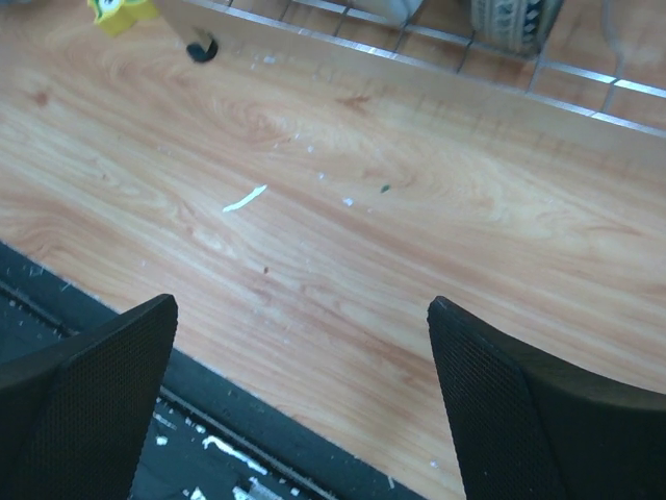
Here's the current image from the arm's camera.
Give me the depth of the rack at 464,84.
[A] 47 inches [B] 27 inches [C] 15 inches [D] 9 inches
D
How far is pixel 195,31 from where the picture was taken?
[A] 21 inches [B] 12 inches
B
Say the depth of pixel 289,184.
[A] 2 inches [B] 4 inches [C] 7 inches [D] 12 inches
D
